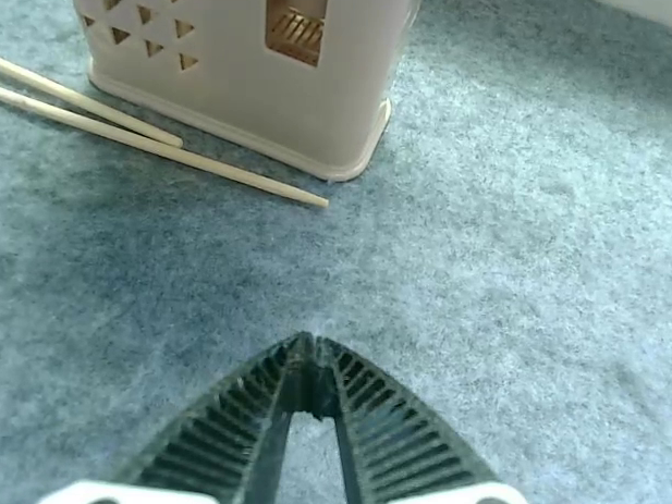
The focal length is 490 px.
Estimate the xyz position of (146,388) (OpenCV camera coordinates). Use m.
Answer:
(-0.064, 0.046, 0.169)

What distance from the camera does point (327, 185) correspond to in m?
0.23

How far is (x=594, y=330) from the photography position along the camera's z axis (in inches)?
8.42

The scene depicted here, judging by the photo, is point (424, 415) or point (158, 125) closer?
point (424, 415)

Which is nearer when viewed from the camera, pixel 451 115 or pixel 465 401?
pixel 465 401

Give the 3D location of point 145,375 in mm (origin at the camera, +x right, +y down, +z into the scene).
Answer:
(-66, 42, 171)

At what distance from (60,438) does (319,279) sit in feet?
0.34

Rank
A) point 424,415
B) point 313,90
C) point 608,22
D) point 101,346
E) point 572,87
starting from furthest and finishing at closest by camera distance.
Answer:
point 608,22 → point 572,87 → point 313,90 → point 101,346 → point 424,415

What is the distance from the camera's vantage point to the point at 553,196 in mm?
254

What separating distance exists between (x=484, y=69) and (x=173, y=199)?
0.21 m

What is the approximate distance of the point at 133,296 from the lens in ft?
0.61

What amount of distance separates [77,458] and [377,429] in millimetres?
111

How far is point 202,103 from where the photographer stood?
0.745ft

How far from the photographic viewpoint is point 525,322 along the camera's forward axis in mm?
209

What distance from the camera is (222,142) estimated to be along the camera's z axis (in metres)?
0.23

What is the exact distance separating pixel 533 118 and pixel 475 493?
0.26 metres

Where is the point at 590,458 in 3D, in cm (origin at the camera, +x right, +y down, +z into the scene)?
(9.6, 7.8, 18.3)

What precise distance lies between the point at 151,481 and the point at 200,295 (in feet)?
0.38

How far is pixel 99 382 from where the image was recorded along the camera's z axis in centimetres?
16.7

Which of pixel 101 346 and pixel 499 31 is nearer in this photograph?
pixel 101 346

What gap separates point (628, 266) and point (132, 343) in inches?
8.87

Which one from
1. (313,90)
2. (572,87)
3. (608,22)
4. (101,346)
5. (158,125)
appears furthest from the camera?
(608,22)

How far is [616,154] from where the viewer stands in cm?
28.2
